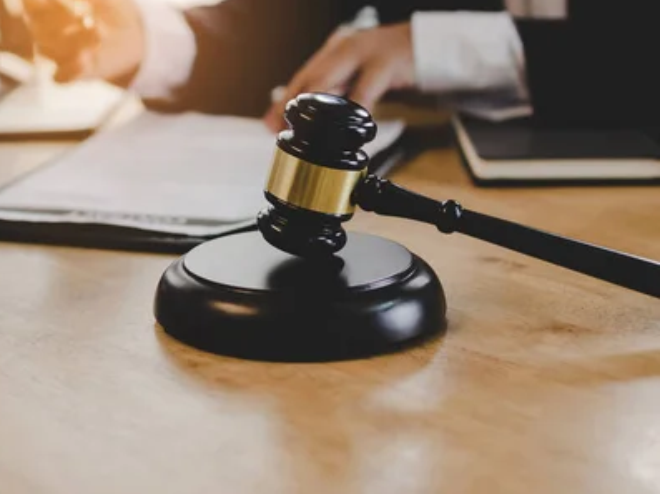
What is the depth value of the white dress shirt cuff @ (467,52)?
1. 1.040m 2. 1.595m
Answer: 1.
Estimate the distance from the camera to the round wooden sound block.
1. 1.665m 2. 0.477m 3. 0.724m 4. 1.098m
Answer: 3.
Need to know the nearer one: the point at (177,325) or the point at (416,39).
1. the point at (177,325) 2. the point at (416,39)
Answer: 1.
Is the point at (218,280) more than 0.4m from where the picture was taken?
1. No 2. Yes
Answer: 2.
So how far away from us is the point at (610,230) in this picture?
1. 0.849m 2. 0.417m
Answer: 1.
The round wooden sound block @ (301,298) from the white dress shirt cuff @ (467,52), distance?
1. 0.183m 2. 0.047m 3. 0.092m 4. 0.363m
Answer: 4.
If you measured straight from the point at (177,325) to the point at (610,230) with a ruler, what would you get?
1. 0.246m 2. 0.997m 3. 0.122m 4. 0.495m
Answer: 1.
